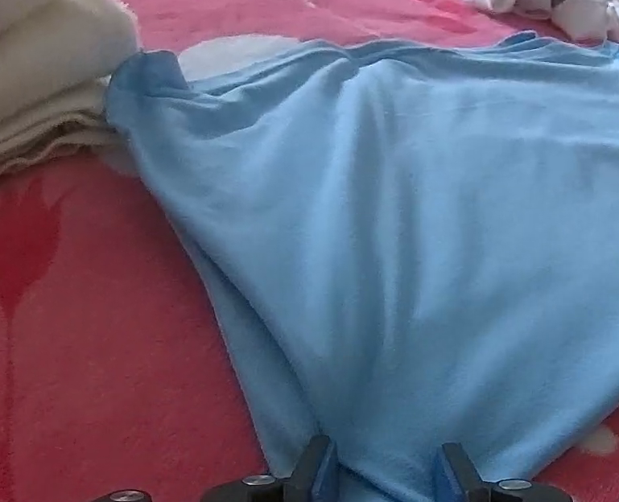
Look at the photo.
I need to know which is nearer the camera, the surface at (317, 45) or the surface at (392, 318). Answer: The surface at (392, 318).
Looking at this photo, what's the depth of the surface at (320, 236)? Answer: ~0.216 m.
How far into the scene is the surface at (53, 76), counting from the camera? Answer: ~0.251 m.
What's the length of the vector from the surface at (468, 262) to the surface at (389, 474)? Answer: ~0.096 m.
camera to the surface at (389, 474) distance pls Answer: ~0.143 m.
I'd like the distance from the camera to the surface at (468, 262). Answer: ~0.215 m.
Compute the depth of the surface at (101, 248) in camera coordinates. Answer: ~0.221 m.
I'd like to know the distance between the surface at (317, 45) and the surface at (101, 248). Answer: ~0.207 m.
